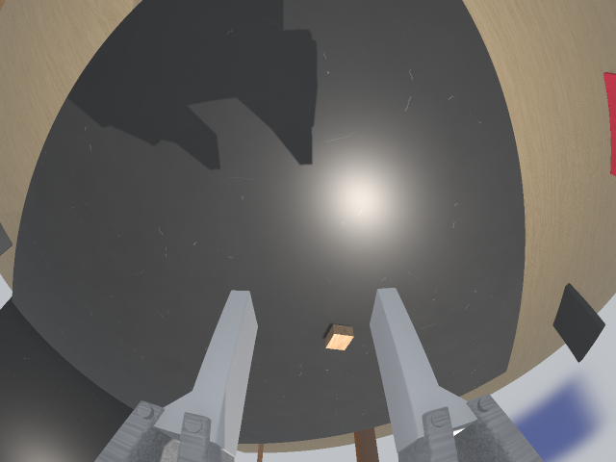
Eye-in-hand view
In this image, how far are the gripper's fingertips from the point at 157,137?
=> 17.2 cm
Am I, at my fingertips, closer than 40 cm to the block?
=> yes
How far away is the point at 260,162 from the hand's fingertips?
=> 11.8 cm
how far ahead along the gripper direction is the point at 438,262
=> 10.6 cm
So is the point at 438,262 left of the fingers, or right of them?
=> right
